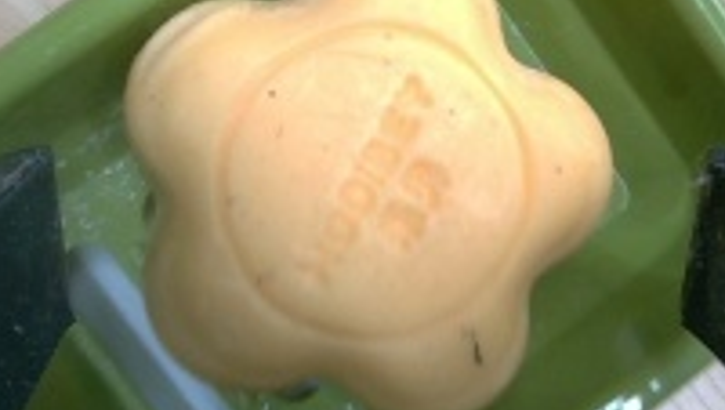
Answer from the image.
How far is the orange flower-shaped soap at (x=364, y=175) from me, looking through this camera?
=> 9.6 cm.
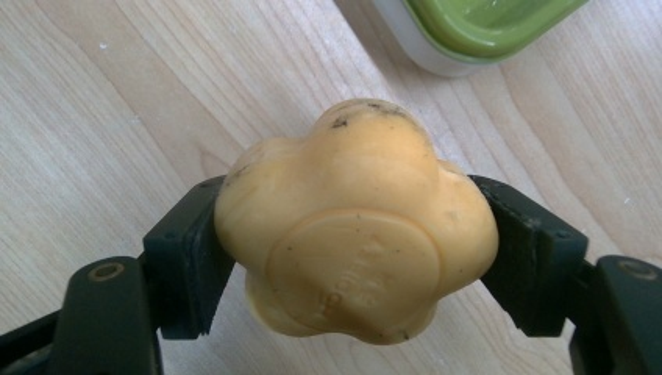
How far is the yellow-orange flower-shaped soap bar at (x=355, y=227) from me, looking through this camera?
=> 6.2 cm.
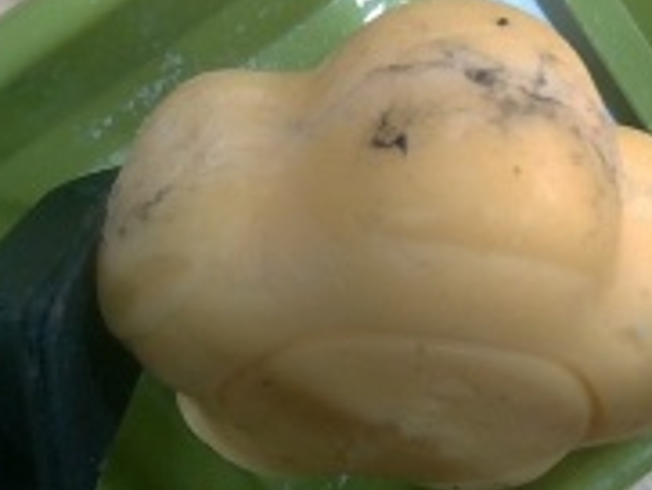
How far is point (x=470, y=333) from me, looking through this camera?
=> 6.2 cm.
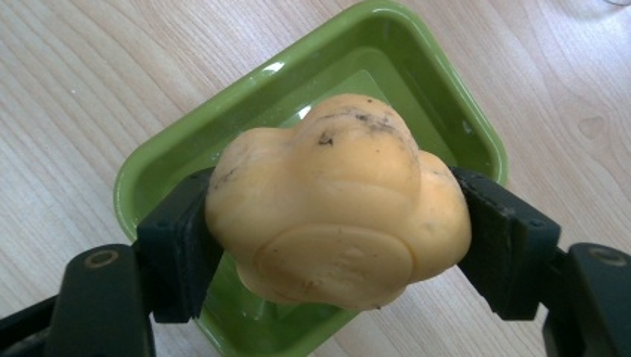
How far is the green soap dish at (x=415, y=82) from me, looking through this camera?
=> 13.7 cm.
